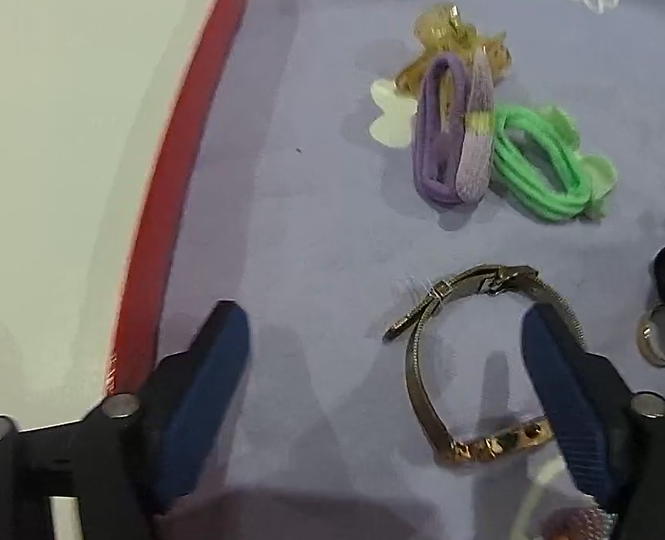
(1) For this image, determine the depth of point [415, 416]. Roughly is fine.
Solution: Close to 135 millimetres.
(2) Which has the lower depth value, point [4, 90] or point [332, 388]?
Solution: Going with point [332, 388].
(3) Does point [652, 508] or point [611, 37] sit farther from the camera?
Solution: It's point [611, 37].
(4) Straight-line distance, point [332, 388] to point [632, 67]? Roughly is fine.
Solution: They're about 205 millimetres apart.
(5) Let me know the depth of point [256, 19]. Roughly is fine.
Solution: That's 180 millimetres.
(6) Tell me the distance from the camera to point [632, 67]. Roughly is fine.
Solution: Maybe 188 millimetres.
(7) need distance point [4, 90] to point [415, 416]
Roughly is fine.
Solution: I'd say 208 millimetres.
